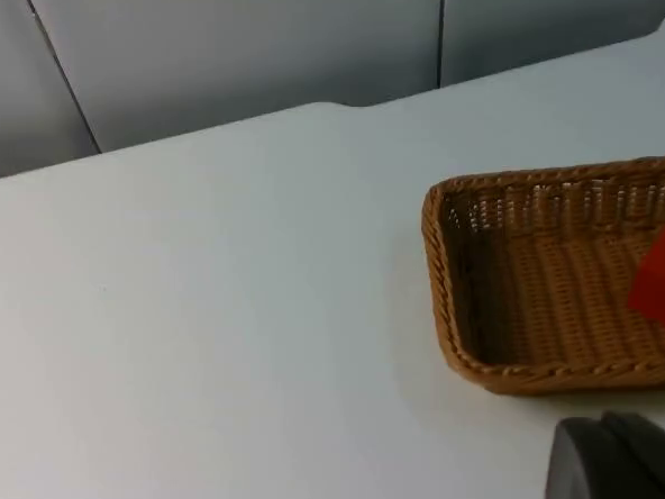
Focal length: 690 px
> What's the front-to-back distance from the point at (243, 480) to the point at (533, 189), relative to the camera? (in m) Reply in plain English.
In this image, the point at (533, 189) is behind the point at (243, 480) by roughly 0.087 m.
> Which is closer to the camera if you compare the point at (213, 132) and the point at (169, 470)? Reply in plain English.
Between the point at (213, 132) and the point at (169, 470), the one more in the foreground is the point at (169, 470).
> Which has the larger distance to the camera, the point at (470, 447) or the point at (63, 228)? Reply in plain English.
For the point at (470, 447) versus the point at (63, 228), the deeper object is the point at (63, 228).
> Work out how far the point at (533, 452) is from the camera's viewpoint. (in m) Reply in plain English.
The range from the camera to the point at (533, 452) is 0.486 m.
